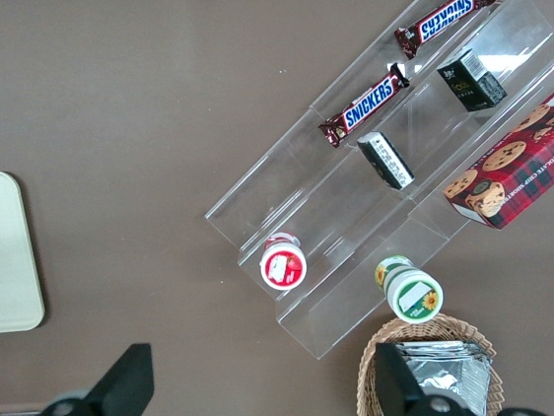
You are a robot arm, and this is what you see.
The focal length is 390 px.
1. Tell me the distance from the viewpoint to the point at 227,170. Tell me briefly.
23.5 inches from the camera.
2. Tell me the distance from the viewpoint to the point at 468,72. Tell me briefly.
17.2 inches from the camera.
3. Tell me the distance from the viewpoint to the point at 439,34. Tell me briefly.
20.5 inches from the camera.
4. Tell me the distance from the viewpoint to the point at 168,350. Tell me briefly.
25.2 inches from the camera.
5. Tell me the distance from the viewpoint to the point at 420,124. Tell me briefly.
22.8 inches from the camera.
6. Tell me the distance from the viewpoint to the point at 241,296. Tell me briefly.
24.7 inches from the camera.
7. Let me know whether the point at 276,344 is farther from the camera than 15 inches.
Yes
